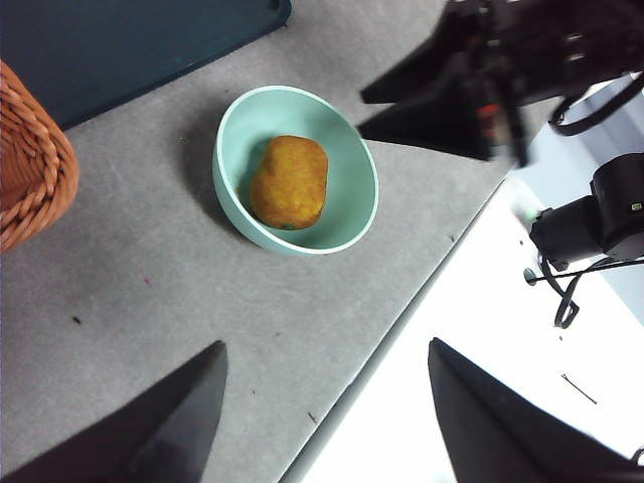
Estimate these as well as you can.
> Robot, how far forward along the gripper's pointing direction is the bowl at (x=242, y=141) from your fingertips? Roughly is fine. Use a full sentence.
Along where the gripper points, the separation between its tips and the bowl is 0.23 metres.
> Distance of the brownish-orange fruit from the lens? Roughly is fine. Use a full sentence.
The depth of the brownish-orange fruit is 0.31 metres.
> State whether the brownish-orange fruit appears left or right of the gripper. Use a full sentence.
Measured against the claw, the brownish-orange fruit lies left.
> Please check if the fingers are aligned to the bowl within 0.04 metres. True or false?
false
